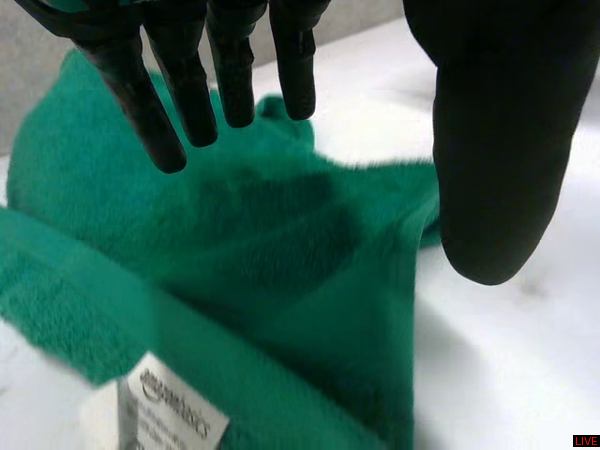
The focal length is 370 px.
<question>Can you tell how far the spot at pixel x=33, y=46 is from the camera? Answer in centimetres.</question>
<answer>The spot at pixel x=33, y=46 is at a depth of 57.2 cm.</answer>
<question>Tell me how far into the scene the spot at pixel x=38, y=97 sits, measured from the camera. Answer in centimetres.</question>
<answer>The distance between the lens and the spot at pixel x=38, y=97 is 60.4 cm.</answer>
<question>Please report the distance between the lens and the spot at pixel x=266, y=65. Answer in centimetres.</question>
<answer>From the lens, the spot at pixel x=266, y=65 is about 71.3 cm away.</answer>
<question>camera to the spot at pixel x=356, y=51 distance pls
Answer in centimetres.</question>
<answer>The distance from the camera to the spot at pixel x=356, y=51 is 64.0 cm.</answer>
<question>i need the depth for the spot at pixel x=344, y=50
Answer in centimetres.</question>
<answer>The spot at pixel x=344, y=50 is at a depth of 66.5 cm.</answer>
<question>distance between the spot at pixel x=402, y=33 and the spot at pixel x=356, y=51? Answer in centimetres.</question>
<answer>distance from the spot at pixel x=402, y=33 to the spot at pixel x=356, y=51 is roughly 10.8 cm</answer>
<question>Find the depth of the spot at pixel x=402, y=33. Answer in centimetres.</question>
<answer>The picture puts the spot at pixel x=402, y=33 at a depth of 67.4 cm.</answer>
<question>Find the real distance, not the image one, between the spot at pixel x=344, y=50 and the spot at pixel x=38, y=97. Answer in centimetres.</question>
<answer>Measured in 3D, the distance from the spot at pixel x=344, y=50 to the spot at pixel x=38, y=97 is 52.8 cm.</answer>
